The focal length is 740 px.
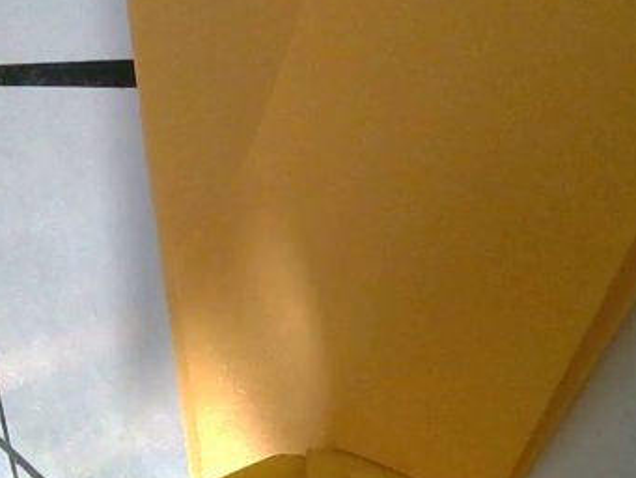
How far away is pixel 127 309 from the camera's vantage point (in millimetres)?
123

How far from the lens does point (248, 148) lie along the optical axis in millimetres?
86

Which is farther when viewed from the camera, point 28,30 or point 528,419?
point 28,30

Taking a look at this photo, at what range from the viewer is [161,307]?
0.374 feet

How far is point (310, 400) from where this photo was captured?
0.296ft

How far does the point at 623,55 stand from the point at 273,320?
2.06 inches

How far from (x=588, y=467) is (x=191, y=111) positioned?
0.060 meters

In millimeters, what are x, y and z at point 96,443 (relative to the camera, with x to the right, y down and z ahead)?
(-45, 42, 150)

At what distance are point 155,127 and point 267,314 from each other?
1.18 inches

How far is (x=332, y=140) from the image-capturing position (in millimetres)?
76

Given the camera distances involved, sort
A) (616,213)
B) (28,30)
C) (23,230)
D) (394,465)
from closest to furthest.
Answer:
(616,213) → (394,465) → (28,30) → (23,230)

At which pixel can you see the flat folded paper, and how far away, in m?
(478,47), 0.062 m

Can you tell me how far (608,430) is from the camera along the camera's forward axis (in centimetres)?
6.3

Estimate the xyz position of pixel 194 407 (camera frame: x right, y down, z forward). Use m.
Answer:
(-0.019, 0.025, 0.111)

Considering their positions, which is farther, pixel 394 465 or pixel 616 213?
pixel 394 465

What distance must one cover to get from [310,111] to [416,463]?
0.130 feet

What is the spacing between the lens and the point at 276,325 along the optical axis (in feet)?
0.299

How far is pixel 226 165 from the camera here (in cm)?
9.0
